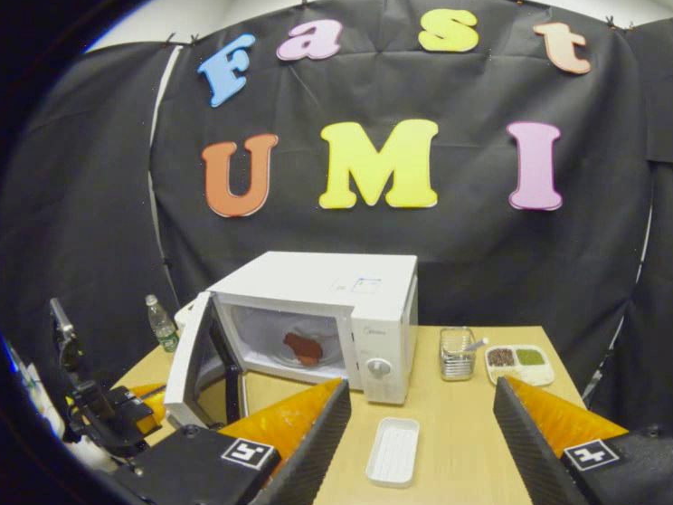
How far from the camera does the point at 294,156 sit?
0.907m

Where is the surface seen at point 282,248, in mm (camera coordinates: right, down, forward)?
(-188, -17, 991)

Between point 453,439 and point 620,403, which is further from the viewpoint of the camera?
point 620,403

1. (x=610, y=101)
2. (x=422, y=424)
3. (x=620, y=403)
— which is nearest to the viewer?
(x=422, y=424)

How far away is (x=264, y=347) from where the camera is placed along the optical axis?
2.245 ft

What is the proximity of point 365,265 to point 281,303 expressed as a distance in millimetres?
229

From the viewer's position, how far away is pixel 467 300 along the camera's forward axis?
83.9cm

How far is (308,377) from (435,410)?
11.39 inches

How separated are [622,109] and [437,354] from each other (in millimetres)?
1101

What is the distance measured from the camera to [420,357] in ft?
2.119

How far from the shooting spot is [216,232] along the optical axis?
3.447ft

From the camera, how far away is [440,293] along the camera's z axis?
86.1 cm

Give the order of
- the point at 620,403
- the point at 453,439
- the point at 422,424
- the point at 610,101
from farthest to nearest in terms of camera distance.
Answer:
the point at 620,403 → the point at 610,101 → the point at 422,424 → the point at 453,439

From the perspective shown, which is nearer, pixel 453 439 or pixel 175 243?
pixel 453 439

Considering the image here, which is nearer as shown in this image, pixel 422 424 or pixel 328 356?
pixel 422 424

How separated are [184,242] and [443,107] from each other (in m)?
1.119

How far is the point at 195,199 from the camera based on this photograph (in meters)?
1.043

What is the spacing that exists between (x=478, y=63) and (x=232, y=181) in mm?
933

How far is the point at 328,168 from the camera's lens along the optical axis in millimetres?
893

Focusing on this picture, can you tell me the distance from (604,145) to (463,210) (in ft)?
1.832

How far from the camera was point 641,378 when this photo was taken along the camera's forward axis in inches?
18.92

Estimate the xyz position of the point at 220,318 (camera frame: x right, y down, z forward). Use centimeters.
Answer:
(-25.9, 15.0, 57.7)

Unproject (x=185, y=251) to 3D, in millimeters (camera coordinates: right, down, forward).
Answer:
(-656, -18, 1124)
